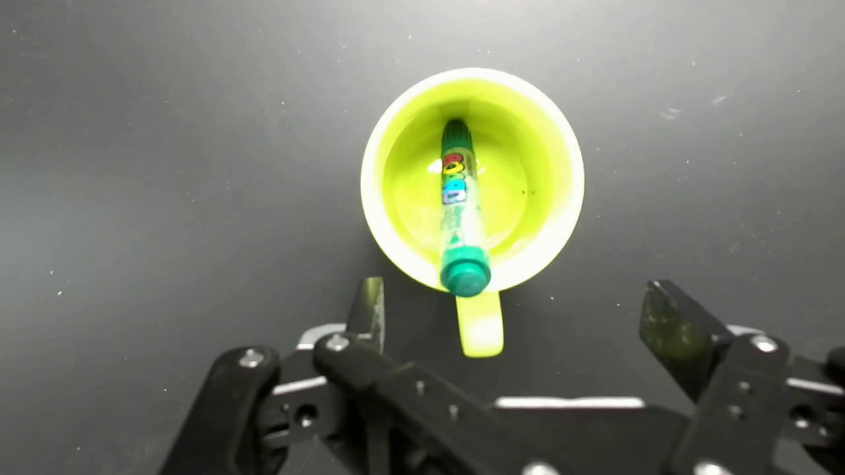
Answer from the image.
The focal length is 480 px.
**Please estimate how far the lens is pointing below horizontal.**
Approx. 87 degrees.

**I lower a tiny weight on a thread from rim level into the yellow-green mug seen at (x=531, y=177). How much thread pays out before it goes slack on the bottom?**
Approx. 9 cm.

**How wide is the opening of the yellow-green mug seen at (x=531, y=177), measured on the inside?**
Approx. 8 cm.

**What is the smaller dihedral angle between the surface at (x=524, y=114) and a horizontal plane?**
Approx. 88 degrees.

